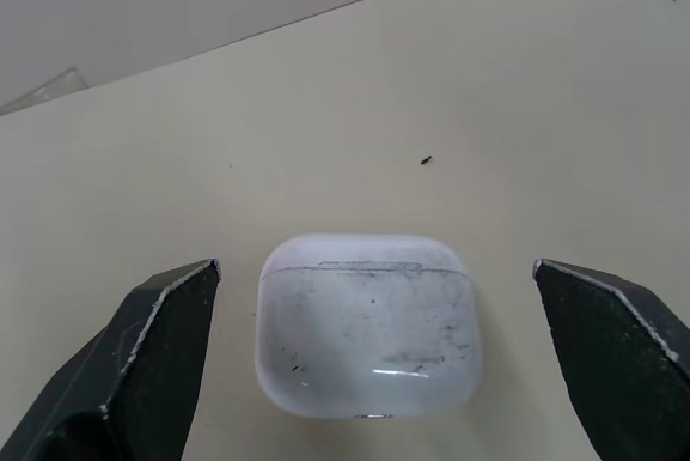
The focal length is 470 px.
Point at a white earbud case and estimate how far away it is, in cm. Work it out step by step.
Pixel: (366, 325)
Endpoints: (256, 326), (478, 326)
Size in the image = 478 - 256 = 222 px
Real size ≈ 5.5 cm
Distance = focal length · real size / size in the image = 470 · 5.5 / 222 = 11.6 cm
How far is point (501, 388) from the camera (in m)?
0.11
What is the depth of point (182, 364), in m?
0.08
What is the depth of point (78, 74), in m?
0.17
